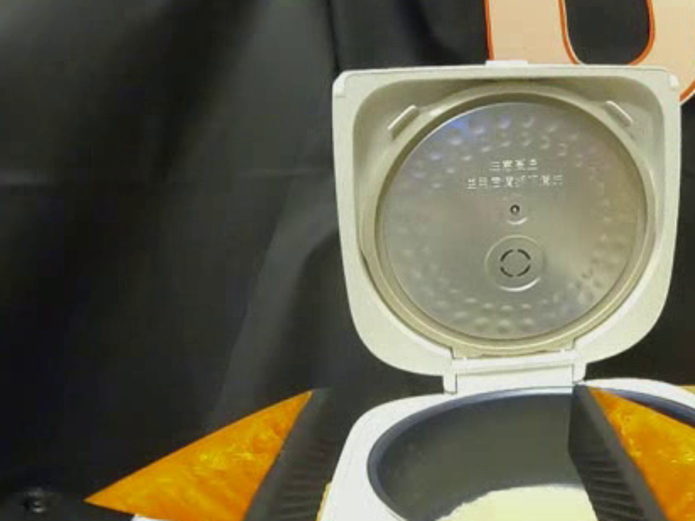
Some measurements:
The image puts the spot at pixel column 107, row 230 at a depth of 64.2 cm.
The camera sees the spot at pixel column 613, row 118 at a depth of 32.1 cm.
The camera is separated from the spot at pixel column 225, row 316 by 77.2 cm.
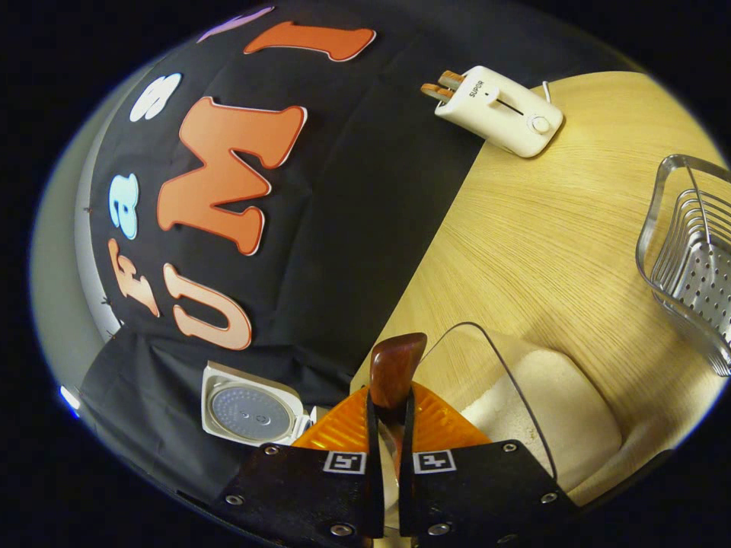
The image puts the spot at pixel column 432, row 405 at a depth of 10.2 cm.
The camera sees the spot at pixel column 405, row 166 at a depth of 48.5 cm.
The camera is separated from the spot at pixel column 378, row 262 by 60.2 cm.
